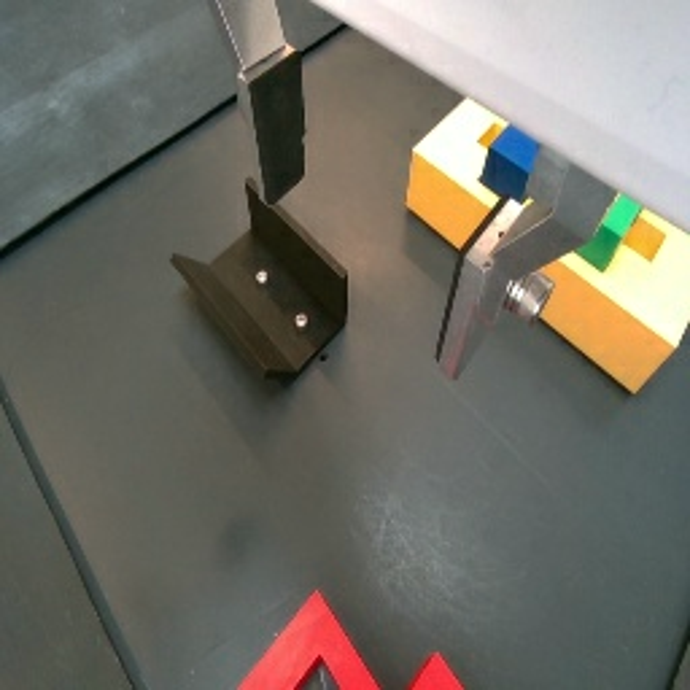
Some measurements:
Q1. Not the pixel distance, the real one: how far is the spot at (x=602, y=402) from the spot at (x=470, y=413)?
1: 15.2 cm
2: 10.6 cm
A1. 2

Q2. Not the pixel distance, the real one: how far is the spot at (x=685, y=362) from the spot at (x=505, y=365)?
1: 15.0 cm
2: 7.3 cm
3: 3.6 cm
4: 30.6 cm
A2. 1

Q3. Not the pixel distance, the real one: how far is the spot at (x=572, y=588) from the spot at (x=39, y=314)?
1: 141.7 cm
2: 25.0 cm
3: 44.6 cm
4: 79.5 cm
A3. 3

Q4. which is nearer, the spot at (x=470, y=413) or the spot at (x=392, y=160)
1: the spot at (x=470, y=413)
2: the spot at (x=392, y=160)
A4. 1

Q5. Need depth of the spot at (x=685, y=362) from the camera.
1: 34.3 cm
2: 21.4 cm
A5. 1

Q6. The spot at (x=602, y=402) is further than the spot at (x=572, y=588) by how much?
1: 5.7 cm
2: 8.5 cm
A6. 1

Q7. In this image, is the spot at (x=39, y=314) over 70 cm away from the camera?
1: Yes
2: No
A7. 2

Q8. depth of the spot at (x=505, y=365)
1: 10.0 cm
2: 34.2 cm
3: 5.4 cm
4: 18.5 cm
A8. 2

